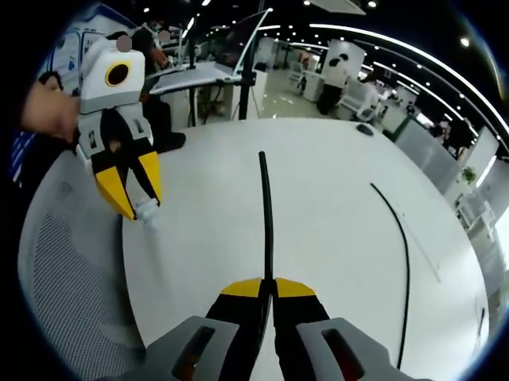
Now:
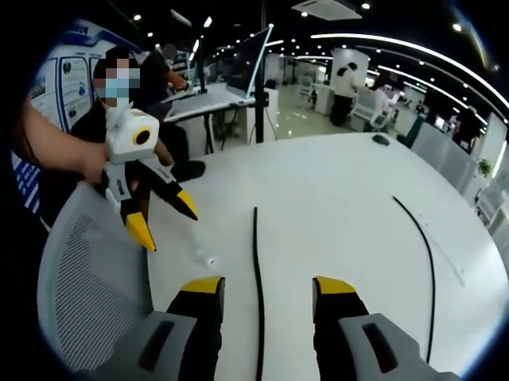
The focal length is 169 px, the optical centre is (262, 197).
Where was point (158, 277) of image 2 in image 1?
[133, 247]
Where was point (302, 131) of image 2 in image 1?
[287, 115]
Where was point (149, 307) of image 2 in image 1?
[121, 279]
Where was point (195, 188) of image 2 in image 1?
[172, 159]
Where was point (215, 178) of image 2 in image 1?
[194, 150]
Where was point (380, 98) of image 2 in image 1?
[370, 93]
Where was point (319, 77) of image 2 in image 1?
[311, 65]
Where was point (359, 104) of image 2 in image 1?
[347, 95]
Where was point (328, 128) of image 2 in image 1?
[314, 115]
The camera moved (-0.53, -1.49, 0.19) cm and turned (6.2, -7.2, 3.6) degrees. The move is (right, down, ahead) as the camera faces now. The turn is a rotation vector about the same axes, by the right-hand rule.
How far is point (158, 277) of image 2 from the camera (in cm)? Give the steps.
In image 1: (133, 247)
Lens distortion: too large to triangulate
Depth by eye ≈ 21.0 cm
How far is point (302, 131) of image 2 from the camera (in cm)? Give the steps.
In image 1: (287, 115)
Lens distortion: too large to triangulate
Depth by eye ≈ 271.1 cm
